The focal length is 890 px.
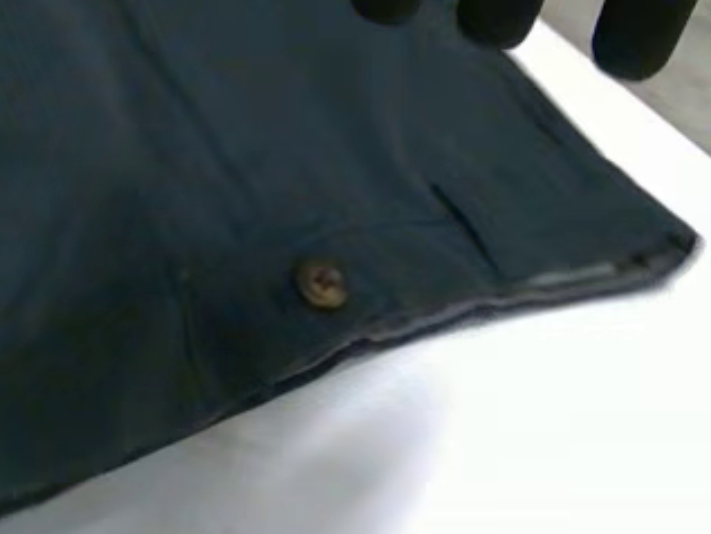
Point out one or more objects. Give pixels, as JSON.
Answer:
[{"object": "small round brown button", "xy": [324, 283]}]

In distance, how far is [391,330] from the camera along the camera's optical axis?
0.298 m

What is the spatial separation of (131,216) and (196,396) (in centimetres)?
6.4

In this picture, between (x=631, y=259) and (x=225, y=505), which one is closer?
(x=225, y=505)

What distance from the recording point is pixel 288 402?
0.257m

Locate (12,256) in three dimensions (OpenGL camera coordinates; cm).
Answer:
(-9.4, 0.3, -23.6)

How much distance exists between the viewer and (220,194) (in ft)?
0.978

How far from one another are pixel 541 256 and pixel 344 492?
0.509ft

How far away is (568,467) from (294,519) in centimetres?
11.2

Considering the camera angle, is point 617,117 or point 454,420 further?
point 617,117

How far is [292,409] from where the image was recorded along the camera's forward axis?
256 millimetres

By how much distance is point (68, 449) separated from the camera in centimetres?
20.7

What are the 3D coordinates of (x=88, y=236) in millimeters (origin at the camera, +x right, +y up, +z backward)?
(-79, 9, -256)

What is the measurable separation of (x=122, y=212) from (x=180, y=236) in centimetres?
2.0

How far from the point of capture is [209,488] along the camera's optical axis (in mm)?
222

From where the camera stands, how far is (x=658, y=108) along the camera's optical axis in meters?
0.645

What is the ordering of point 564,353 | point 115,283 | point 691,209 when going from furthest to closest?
point 691,209
point 564,353
point 115,283

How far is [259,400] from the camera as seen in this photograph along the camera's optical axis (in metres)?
0.252
